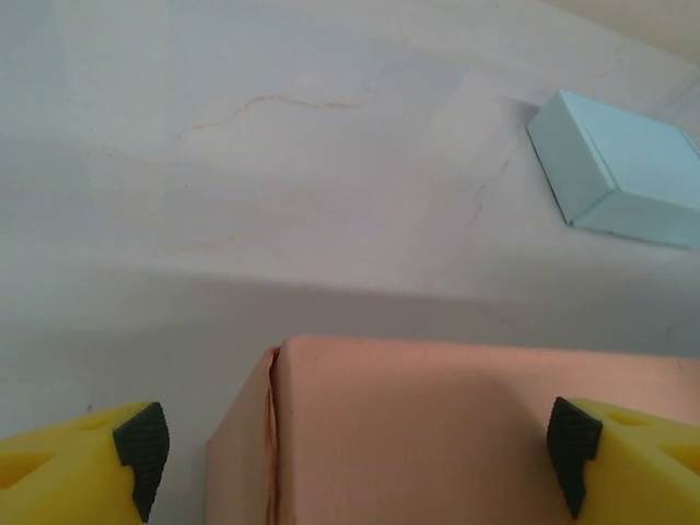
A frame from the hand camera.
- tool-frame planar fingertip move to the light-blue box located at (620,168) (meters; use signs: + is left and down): (-0.19, +0.00)
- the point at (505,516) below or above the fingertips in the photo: below
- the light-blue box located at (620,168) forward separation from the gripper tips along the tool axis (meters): 0.23
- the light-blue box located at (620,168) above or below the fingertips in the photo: above
